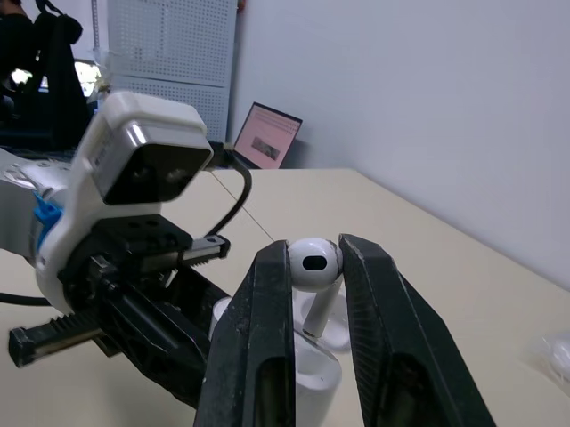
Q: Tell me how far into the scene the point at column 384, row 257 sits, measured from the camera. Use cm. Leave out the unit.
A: 7.9
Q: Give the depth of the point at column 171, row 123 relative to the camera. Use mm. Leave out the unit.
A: 143
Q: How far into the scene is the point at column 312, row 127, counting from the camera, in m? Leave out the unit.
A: 1.021
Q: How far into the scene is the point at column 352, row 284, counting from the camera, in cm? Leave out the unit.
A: 8.3
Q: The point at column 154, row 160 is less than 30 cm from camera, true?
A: yes
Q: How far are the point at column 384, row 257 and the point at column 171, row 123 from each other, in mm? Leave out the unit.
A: 106
